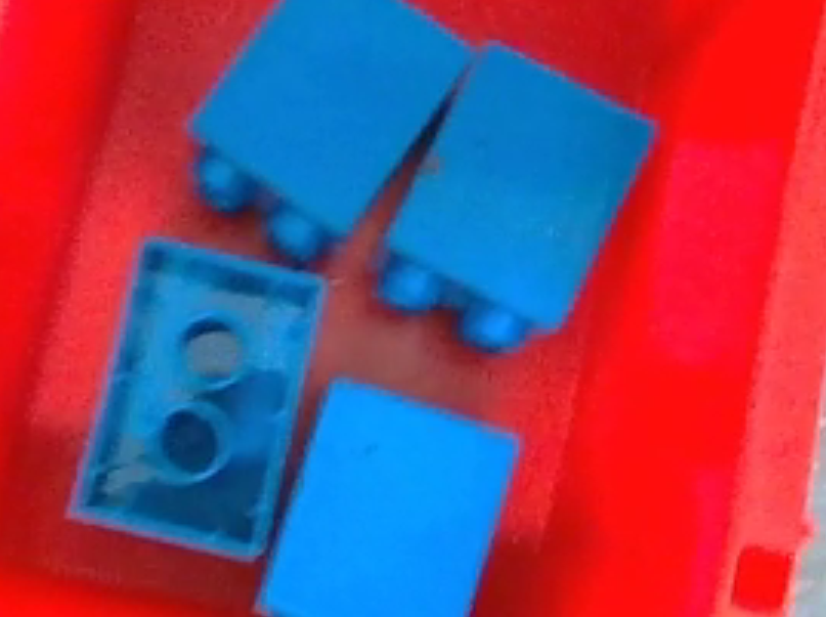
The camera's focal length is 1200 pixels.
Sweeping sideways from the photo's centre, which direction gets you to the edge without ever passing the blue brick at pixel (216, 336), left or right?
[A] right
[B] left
A

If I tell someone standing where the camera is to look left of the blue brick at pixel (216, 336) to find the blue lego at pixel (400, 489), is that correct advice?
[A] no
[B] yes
A

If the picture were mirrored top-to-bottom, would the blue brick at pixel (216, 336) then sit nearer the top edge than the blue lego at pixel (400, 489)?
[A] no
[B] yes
A

